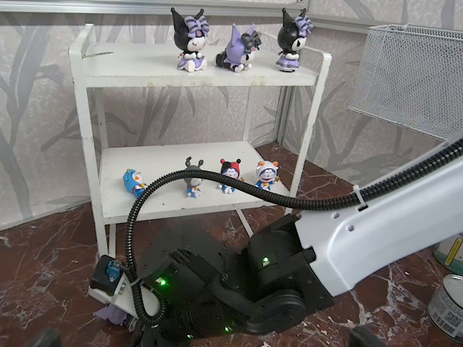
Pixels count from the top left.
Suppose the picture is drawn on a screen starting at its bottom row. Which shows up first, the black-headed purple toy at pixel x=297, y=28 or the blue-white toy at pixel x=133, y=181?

the blue-white toy

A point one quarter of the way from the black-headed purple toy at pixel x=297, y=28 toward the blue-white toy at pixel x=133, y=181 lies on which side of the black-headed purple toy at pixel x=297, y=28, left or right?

left

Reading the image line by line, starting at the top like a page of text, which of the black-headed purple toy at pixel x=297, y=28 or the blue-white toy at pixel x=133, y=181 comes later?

the blue-white toy

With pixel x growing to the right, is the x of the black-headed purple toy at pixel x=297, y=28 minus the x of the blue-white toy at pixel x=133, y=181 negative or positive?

positive

